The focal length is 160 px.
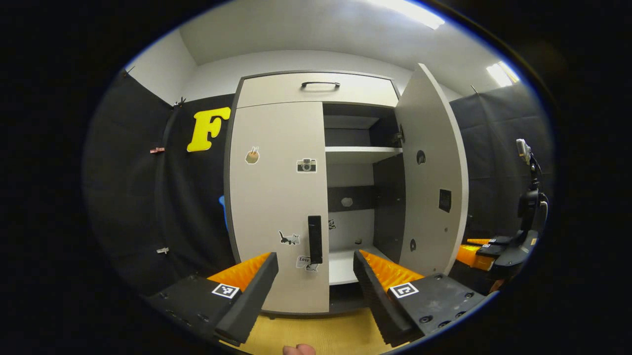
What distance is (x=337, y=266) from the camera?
510mm

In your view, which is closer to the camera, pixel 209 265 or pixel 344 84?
pixel 344 84

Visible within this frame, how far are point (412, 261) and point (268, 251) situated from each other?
402 millimetres

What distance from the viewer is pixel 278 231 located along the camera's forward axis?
1.232ft

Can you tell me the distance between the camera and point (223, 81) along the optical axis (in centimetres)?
85.3

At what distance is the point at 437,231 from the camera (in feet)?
0.81

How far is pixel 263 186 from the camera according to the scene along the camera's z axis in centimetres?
37.9

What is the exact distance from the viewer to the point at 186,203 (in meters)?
0.72

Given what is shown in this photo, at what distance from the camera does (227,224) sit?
36.5 centimetres

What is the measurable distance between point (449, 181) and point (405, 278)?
255mm

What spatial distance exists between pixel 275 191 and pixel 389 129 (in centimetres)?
43.6

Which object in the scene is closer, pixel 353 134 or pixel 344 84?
pixel 344 84

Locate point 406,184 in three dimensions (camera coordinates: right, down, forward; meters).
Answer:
(0.263, 0.011, 0.404)

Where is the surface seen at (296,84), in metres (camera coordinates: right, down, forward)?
(-0.060, -0.342, 0.405)

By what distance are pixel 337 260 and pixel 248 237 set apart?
381mm

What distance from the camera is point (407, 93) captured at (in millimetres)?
310

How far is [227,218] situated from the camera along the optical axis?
36.6cm

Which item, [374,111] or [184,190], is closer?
[374,111]

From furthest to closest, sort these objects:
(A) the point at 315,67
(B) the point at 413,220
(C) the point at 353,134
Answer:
(A) the point at 315,67, (C) the point at 353,134, (B) the point at 413,220

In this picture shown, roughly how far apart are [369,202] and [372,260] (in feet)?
1.92

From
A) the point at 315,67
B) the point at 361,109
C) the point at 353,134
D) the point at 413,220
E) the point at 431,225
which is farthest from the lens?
the point at 315,67

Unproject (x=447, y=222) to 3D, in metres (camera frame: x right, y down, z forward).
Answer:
(0.263, 0.094, 0.222)

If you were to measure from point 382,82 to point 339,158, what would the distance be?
0.36 m
